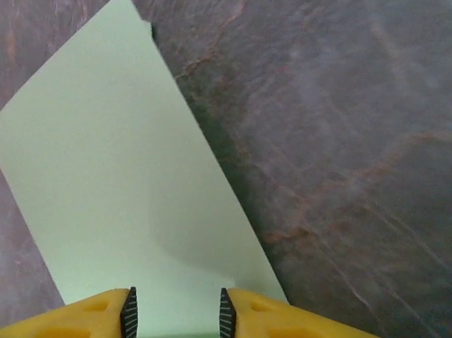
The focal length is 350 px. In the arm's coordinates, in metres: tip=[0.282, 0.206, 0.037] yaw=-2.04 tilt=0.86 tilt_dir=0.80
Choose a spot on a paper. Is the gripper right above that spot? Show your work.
Paper: pixel (127, 202)
Going straight down, the gripper lands at: (223, 282)
Offset right in the image ≈ -0.038 m
Offset up in the image ≈ 0.018 m
Image right, in the arm's axes = (cos(yaw), sin(yaw)) = (cos(-2.04), sin(-2.04)) = (-0.452, -0.892)
Image up, in the arm's axes = (-sin(yaw), cos(yaw)) = (0.892, -0.452)
Move = offset right × image right + offset up × image up = -0.038 × (-0.452, -0.892) + 0.018 × (0.892, -0.452) = (0.033, 0.026) m
New position = tip + move = (0.282, 0.206) + (0.033, 0.026) = (0.315, 0.232) m
Distance to move = √(0.033² + 0.026²) = 0.042 m
Lined up (within 0.02 m)? 0.042 ≥ 0.02, so no
